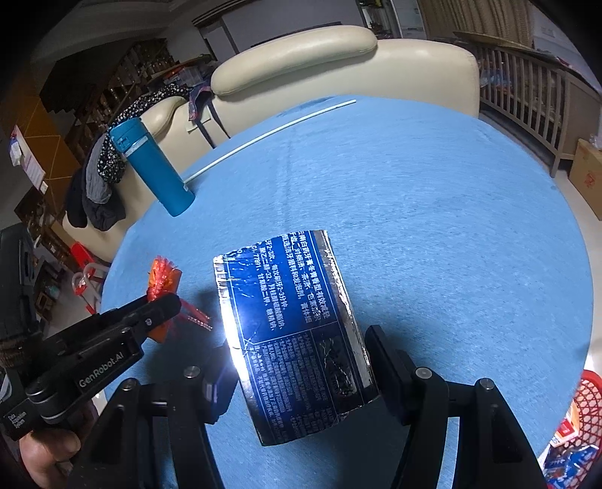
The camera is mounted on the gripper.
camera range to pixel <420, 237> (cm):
20.3
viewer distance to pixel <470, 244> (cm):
18.0
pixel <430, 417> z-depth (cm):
5.0
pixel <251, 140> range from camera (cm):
50.7
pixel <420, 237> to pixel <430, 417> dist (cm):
18.5
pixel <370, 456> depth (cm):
11.3
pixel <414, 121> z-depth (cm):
35.3
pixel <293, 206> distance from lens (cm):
29.1
